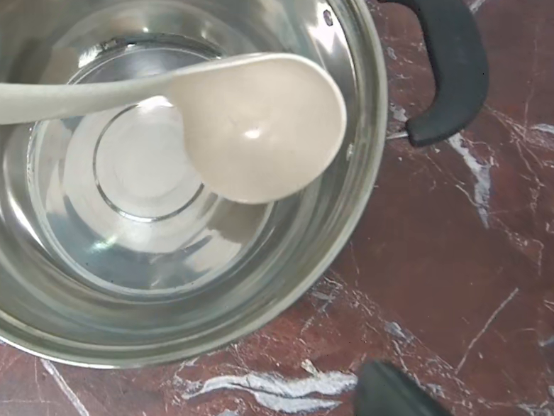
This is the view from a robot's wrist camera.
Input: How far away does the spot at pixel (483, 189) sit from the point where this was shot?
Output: 36.4 cm.
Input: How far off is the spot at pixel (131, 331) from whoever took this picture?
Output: 23.9 cm.
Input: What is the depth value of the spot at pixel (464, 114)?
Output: 23.7 cm.
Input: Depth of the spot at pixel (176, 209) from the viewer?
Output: 33.9 cm.
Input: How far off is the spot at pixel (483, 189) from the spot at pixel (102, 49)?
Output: 27.2 cm.
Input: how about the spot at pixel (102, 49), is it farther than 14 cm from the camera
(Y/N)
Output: Y.
